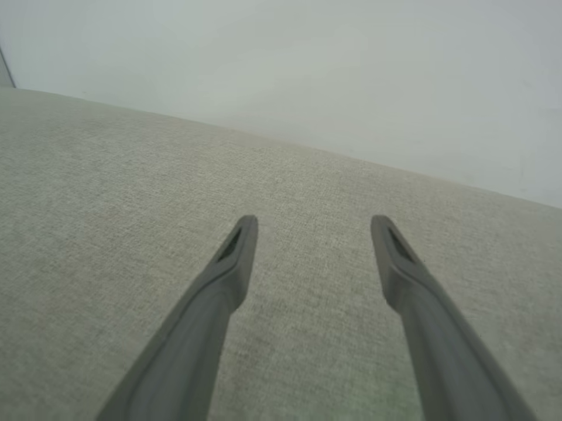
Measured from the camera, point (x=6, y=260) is 6.1 in away.
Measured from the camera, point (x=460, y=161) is 17.1 in away.
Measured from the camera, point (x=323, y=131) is 19.9 in away.
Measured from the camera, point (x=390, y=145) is 18.4 in away.
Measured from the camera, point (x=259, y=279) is 6.0 in away.
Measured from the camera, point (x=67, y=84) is 27.8 in away.
